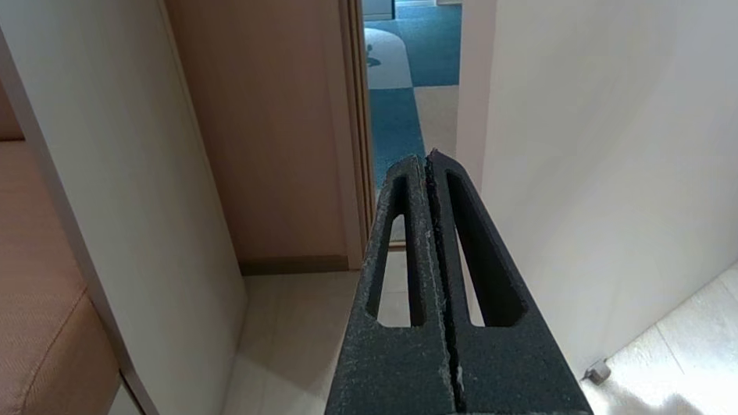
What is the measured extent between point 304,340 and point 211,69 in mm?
558

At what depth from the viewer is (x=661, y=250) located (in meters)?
0.81

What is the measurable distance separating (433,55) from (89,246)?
6.324 ft

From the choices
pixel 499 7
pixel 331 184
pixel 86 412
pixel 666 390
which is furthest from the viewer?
pixel 331 184

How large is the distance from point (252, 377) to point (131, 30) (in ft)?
2.12

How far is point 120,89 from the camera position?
661 mm

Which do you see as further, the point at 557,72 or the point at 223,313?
the point at 223,313

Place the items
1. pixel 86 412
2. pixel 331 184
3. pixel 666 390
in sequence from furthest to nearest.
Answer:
pixel 331 184, pixel 666 390, pixel 86 412

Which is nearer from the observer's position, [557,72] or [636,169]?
[557,72]

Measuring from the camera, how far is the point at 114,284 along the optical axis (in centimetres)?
61.7

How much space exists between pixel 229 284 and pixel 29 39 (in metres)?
0.63

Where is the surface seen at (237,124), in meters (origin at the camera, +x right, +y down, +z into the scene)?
(-0.254, -0.161, 0.985)

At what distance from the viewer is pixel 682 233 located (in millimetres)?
832

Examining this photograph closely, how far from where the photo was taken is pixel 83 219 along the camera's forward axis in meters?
0.57

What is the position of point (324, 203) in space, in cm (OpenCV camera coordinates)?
(-9.6, -0.7, 111.1)

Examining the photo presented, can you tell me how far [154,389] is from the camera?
0.69 metres

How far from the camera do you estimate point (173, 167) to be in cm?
81.0

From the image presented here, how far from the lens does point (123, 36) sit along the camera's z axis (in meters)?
0.67

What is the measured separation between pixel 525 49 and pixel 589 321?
0.53m

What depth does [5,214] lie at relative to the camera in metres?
0.73

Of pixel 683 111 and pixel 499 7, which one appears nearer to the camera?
pixel 499 7

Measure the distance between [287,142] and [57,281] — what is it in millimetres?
502

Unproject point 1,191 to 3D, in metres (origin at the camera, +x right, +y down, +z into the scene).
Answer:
(-0.562, -0.025, 0.780)
